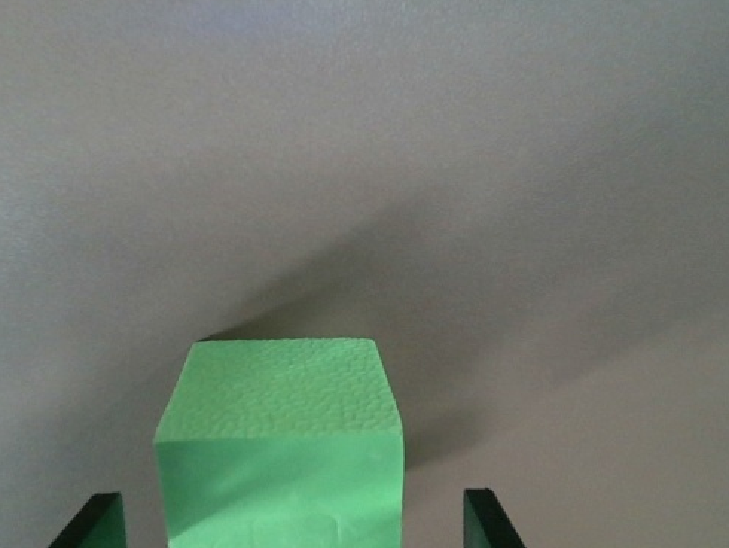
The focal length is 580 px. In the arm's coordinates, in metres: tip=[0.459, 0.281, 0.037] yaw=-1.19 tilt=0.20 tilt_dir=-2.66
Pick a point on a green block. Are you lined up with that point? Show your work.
Green block: at (281, 477)
Going straight down, the gripper lands at: (296, 498)
Offset right in the image ≈ -0.001 m
Offset up in the image ≈ 0.023 m
Image right, in the arm's axes = (cos(yaw), sin(yaw)) = (cos(-1.19), sin(-1.19)) = (0.372, -0.928)
Image up, in the arm's axes = (-sin(yaw), cos(yaw)) = (0.928, 0.372)
Move = offset right * image right + offset up * image up = -0.001 * (0.372, -0.928) + 0.023 * (0.928, 0.372) = (0.021, 0.009) m
Goal = tip + move = (0.459, 0.281) + (0.021, 0.009) = (0.480, 0.290) m
Distance to move = sqrt(0.021^2 + 0.009^2) = 0.023 m
Lined up (within 0.02 m)? 0.023 >= 0.02, so no
